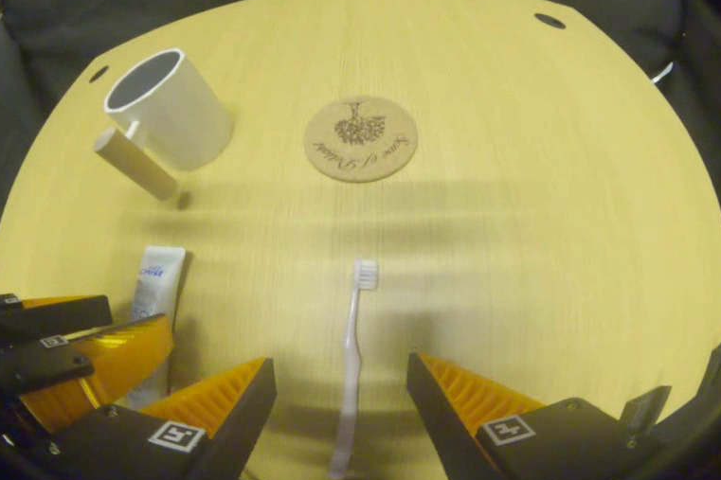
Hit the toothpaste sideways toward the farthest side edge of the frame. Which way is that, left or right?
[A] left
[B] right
[B] right
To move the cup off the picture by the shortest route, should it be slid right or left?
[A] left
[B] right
[A] left
